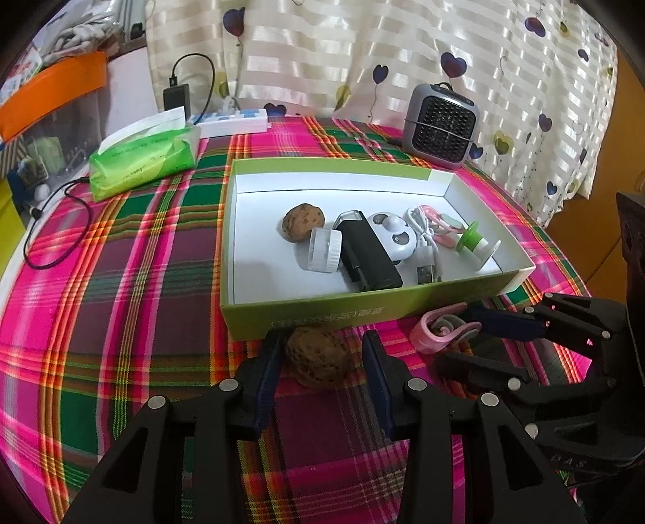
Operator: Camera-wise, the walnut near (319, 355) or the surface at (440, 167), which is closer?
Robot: The walnut near (319, 355).
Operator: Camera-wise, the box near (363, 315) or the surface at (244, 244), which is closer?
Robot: The box near (363, 315).
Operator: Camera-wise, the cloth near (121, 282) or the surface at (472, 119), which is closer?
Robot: The cloth near (121, 282).
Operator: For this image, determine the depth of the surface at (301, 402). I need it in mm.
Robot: 110 millimeters.
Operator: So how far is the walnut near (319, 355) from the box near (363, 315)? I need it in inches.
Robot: 1.5 inches.
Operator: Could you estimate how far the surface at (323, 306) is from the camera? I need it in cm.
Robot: 11.3 centimeters.
